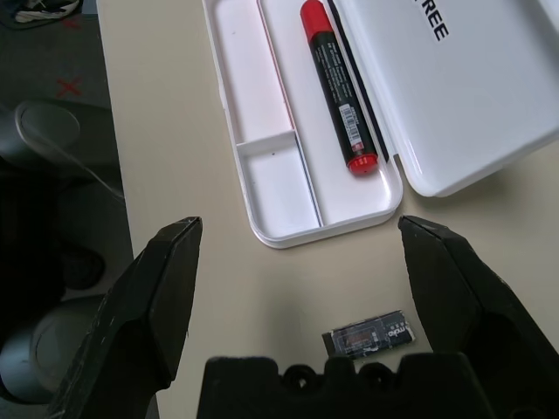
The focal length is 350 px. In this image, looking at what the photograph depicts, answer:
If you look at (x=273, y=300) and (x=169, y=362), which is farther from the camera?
(x=273, y=300)

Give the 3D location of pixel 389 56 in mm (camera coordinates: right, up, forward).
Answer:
(68, 91, 203)

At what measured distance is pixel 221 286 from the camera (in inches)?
7.68

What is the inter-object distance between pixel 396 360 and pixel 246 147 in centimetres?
14.6

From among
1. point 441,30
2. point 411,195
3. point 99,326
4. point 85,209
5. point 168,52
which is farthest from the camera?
point 85,209

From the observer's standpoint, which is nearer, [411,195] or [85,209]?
[411,195]

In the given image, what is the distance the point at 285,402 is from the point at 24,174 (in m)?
0.434

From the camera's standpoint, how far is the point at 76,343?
1.033 feet

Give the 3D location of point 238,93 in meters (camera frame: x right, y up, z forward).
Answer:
(-0.023, 0.075, 0.224)

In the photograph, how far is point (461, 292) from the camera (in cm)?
8.4

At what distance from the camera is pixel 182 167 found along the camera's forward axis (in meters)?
0.215

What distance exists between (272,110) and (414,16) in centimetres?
9.4

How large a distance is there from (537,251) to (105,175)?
17.70 inches

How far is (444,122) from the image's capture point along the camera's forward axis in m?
0.171

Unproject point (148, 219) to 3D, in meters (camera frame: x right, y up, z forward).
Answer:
(-0.076, -0.006, 0.207)

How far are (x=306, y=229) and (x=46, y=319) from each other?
0.917ft

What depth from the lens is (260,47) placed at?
234mm

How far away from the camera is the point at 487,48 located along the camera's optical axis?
0.147 metres

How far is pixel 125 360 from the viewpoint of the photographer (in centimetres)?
7.4

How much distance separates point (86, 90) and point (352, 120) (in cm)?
128.3

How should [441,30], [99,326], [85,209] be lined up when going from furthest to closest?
[85,209] → [441,30] → [99,326]

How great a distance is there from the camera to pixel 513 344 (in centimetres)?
7.1

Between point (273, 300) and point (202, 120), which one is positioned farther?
point (202, 120)
